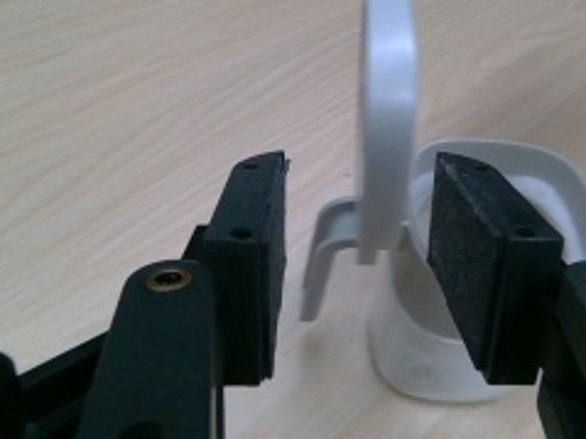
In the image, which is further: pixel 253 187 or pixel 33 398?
pixel 253 187

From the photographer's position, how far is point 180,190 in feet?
1.11

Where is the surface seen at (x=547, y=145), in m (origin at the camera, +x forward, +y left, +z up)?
(0.370, -0.184, 0.053)

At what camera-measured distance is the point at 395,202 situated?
0.14 m

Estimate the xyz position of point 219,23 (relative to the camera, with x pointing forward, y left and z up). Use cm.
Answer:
(45.7, 6.3, 16.9)

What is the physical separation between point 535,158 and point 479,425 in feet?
0.42

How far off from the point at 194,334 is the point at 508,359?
1.96 inches

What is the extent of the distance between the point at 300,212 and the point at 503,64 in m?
0.24

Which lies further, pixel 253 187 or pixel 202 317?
pixel 253 187

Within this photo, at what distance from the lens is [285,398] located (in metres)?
0.26

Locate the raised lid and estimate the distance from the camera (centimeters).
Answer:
(388, 111), 12.7 centimeters

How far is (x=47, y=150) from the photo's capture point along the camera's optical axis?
0.36m

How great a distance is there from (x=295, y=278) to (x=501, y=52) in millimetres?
288

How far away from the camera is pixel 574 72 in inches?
16.81

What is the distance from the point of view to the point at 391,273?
0.717ft

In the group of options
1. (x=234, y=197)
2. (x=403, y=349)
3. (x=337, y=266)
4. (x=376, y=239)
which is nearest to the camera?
(x=234, y=197)

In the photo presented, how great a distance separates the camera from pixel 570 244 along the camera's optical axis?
0.680ft

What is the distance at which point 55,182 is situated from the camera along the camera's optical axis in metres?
0.34
